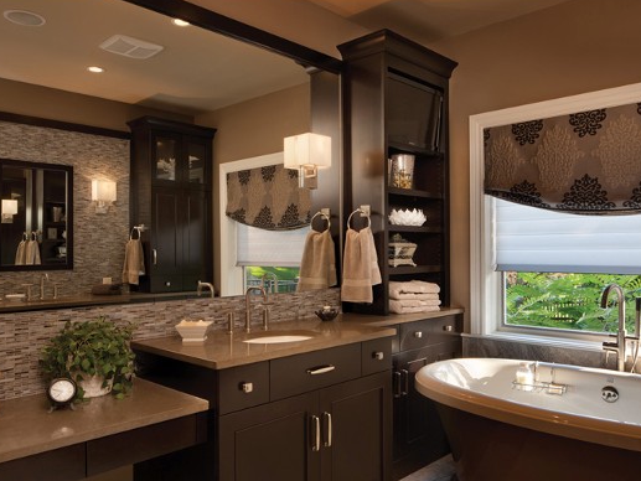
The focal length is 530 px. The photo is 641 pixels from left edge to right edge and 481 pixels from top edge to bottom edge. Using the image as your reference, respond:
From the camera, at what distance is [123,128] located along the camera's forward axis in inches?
90.4

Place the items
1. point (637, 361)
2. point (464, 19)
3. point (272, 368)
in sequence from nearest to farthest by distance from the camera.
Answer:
point (272, 368)
point (637, 361)
point (464, 19)

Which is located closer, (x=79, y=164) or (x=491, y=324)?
(x=79, y=164)

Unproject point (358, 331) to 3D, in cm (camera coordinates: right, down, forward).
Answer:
(19, 45, 263)

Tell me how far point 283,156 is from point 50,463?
1.96 meters

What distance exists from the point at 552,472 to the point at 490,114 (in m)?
2.18

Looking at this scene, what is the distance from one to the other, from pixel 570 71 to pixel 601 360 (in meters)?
1.67

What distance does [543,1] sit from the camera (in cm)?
314

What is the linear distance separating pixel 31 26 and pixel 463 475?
264cm

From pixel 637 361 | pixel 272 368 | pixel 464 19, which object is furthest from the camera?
pixel 464 19

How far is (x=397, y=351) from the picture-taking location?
2981mm

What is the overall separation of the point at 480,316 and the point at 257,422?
1882mm

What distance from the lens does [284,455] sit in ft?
7.14

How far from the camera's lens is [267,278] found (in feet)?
9.56

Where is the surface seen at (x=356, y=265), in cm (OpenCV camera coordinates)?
(21, 15, 304)

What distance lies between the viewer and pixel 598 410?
2.63 m

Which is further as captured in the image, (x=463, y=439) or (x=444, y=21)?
(x=444, y=21)

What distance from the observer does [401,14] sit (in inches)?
131

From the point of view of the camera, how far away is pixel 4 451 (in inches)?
56.1

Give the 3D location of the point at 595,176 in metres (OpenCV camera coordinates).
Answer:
(1.54, -0.36, 2.95)

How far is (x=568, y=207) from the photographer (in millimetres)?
3048

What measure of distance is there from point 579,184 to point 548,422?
1536 mm

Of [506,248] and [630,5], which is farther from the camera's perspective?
[506,248]
